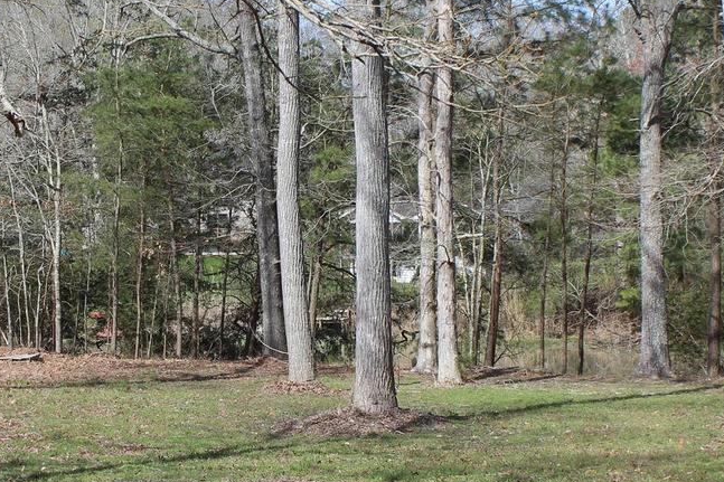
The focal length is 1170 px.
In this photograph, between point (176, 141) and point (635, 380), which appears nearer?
point (635, 380)

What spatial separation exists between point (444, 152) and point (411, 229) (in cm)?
1002

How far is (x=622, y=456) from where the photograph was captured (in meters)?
12.5

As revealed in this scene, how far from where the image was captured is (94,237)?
1186 inches

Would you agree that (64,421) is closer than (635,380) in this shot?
Yes

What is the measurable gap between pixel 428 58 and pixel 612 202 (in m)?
22.2

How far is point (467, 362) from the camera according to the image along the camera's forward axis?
25.4 meters

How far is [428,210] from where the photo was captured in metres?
21.4

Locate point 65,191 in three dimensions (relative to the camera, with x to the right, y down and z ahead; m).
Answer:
(-7.15, -1.18, 28.67)

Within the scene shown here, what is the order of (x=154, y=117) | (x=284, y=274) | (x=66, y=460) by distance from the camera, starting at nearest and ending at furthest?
(x=66, y=460), (x=284, y=274), (x=154, y=117)

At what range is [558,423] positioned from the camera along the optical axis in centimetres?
1551

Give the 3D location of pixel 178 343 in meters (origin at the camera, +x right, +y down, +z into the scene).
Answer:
(-4.69, 2.64, 30.19)

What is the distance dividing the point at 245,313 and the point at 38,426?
17182 millimetres

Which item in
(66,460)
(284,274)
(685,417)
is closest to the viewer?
(66,460)

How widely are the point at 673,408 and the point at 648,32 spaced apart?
8985mm

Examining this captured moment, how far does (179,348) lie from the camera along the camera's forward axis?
3078 centimetres

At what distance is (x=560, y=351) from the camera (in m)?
30.9

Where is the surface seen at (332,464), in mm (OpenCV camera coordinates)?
(-297, 2306, 12052)

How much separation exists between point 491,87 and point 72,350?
26.7 metres

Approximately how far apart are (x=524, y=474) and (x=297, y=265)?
10.6m

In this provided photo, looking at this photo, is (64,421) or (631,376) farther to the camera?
(631,376)

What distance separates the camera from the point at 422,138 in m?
22.4

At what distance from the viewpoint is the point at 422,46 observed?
5.04 meters
